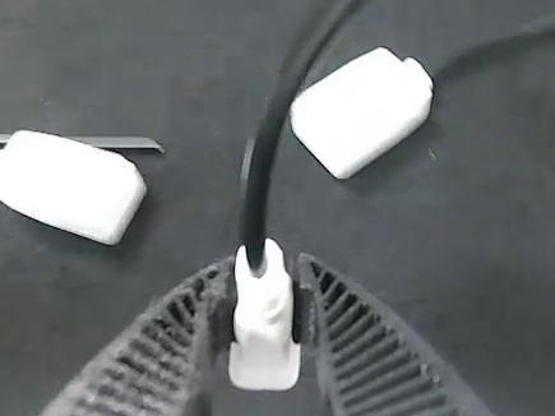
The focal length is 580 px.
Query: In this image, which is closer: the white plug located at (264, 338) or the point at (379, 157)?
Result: The white plug located at (264, 338).
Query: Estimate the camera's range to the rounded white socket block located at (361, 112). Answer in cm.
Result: 21.9 cm.
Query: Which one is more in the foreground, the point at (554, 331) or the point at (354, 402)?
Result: The point at (354, 402).
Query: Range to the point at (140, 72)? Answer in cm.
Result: 25.9 cm.
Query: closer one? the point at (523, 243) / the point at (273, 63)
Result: The point at (523, 243).
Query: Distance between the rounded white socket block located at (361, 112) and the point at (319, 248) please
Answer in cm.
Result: 5.4 cm.
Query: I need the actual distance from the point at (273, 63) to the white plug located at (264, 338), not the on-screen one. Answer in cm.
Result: 16.0 cm.
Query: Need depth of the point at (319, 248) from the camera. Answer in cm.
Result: 21.5 cm.
